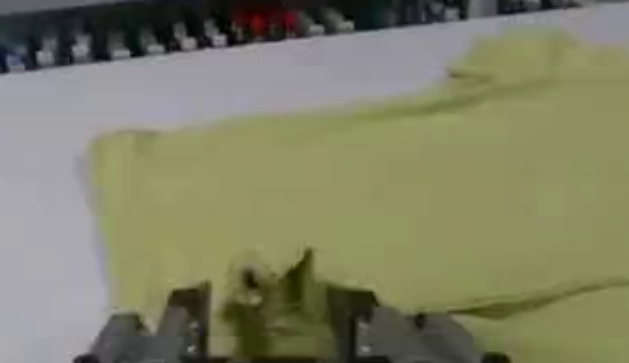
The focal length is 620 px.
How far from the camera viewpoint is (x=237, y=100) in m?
0.48

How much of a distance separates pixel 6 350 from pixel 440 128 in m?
0.29

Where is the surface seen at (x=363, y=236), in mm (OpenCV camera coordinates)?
(24, 27, 325)

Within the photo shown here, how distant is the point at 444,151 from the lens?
39.7 cm

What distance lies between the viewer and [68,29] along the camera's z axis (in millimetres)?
1342

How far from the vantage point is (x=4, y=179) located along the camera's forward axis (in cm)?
37.1

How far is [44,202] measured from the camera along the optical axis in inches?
13.78

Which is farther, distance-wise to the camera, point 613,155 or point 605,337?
point 613,155

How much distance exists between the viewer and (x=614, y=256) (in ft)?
1.02

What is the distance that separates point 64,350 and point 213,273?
75mm

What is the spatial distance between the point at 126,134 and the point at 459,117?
22.4 centimetres

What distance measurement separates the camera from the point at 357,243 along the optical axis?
32.0cm

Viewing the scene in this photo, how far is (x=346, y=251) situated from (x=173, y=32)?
116.8 cm

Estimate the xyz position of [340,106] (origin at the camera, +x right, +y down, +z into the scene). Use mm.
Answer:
(18, -55, 455)

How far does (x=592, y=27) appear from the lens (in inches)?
24.98

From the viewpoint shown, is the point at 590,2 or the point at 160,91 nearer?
the point at 160,91

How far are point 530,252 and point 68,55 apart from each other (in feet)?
3.87

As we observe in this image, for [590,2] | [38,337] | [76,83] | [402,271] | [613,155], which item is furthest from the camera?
[590,2]

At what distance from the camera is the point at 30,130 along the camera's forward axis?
1.426 ft

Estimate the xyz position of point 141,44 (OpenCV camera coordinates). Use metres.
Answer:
(-0.384, -0.304, 1.326)

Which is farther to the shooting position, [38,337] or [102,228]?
[102,228]

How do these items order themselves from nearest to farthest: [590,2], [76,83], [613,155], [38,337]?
[38,337]
[613,155]
[76,83]
[590,2]

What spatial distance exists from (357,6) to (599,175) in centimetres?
114.2
